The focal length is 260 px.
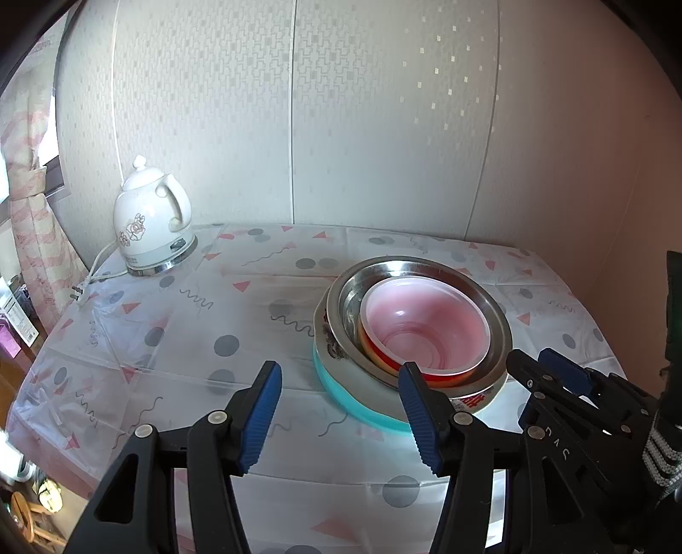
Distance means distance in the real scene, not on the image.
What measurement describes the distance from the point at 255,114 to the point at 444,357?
0.477 metres

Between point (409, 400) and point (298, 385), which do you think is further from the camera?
point (298, 385)

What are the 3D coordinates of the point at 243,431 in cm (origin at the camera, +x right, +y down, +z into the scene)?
(-3.0, 4.2, 7.1)

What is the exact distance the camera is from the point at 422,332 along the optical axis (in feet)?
0.859

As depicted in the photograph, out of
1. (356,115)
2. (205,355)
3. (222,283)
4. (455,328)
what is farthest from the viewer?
(356,115)

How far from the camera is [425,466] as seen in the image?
182mm

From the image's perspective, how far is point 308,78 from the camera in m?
0.331

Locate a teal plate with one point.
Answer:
(341,398)

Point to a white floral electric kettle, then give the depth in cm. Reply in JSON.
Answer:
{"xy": [149, 222], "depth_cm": 31.8}

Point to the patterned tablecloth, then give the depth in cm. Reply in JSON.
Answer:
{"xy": [192, 320], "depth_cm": 29.6}

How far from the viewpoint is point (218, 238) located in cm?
45.3

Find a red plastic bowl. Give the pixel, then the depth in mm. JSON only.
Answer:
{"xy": [426, 320], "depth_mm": 258}

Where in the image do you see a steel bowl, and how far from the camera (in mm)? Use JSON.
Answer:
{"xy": [383, 272], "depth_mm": 267}

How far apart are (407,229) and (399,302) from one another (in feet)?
1.104

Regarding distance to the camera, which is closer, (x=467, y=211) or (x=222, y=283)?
(x=222, y=283)

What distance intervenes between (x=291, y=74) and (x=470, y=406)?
527 mm

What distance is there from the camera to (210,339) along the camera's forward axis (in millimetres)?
277

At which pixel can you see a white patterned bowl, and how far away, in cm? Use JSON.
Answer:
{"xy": [371, 383], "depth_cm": 17.9}

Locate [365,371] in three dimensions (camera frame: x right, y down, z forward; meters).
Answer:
(0.018, 0.051, 0.177)

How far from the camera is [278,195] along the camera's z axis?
477 mm

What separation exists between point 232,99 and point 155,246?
0.950 feet

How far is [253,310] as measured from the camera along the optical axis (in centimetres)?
31.6

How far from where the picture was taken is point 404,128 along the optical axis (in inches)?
15.75
